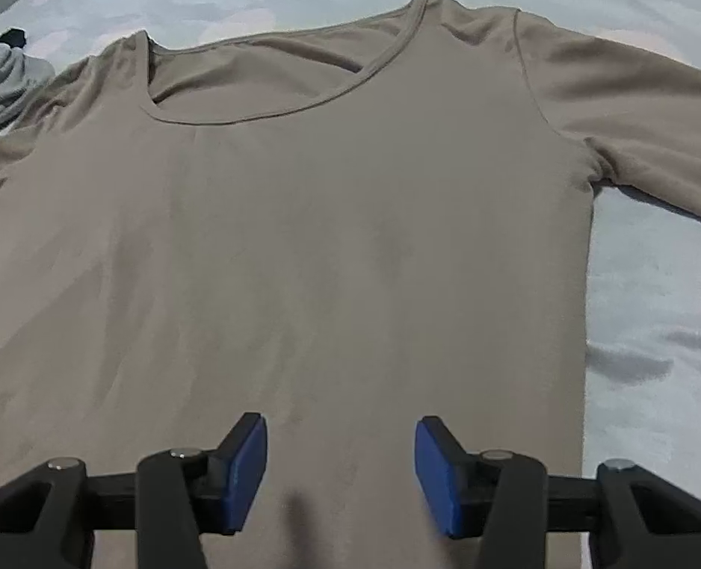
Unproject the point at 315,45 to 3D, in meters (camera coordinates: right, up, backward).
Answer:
(-0.022, 0.152, -0.332)

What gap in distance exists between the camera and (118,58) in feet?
1.237

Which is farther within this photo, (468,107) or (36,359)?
(468,107)

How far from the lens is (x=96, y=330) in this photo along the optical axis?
0.234 meters

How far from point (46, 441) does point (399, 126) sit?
0.722ft

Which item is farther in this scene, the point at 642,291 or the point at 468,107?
the point at 468,107

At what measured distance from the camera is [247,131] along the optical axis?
0.296 meters

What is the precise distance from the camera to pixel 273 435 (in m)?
0.188

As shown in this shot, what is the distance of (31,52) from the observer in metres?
0.525

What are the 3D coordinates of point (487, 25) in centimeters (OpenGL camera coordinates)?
(8.5, 16.2, -31.5)

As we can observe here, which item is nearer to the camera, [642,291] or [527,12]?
[642,291]

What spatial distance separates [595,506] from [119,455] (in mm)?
173

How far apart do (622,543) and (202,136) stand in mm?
297

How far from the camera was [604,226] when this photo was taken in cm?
22.9

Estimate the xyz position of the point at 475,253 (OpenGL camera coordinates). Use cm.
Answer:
(5.0, 1.2, -21.9)

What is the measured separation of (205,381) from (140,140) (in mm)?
185

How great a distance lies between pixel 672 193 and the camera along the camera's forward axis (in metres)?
0.224

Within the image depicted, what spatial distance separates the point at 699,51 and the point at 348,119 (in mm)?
226

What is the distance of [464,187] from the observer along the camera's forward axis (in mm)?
240

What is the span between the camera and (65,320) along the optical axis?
0.795 feet

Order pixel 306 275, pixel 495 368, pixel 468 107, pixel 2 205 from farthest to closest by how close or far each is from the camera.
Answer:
pixel 2 205, pixel 468 107, pixel 306 275, pixel 495 368

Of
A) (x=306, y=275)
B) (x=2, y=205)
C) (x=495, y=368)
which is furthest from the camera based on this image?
(x=2, y=205)
